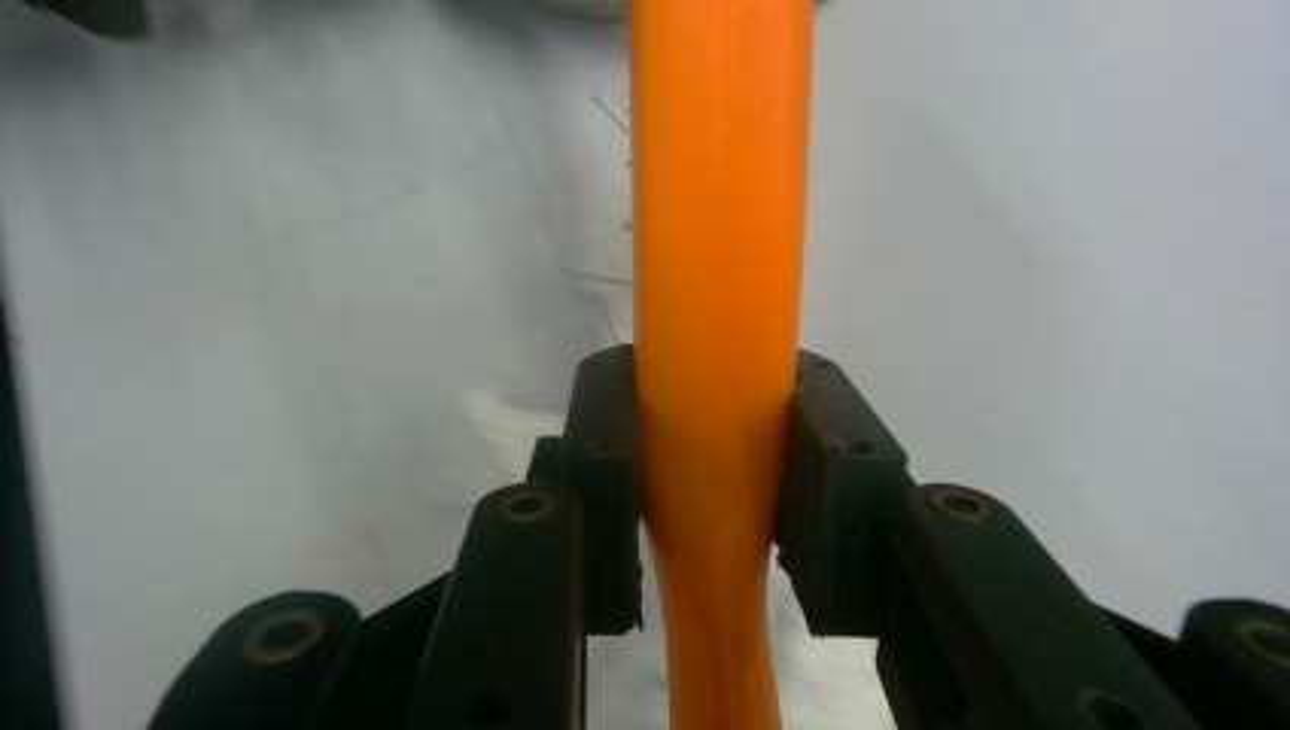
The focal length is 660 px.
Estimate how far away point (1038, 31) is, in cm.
25.2
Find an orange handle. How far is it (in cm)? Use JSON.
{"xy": [716, 305], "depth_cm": 8.5}
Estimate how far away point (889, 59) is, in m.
0.252
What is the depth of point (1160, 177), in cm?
23.5
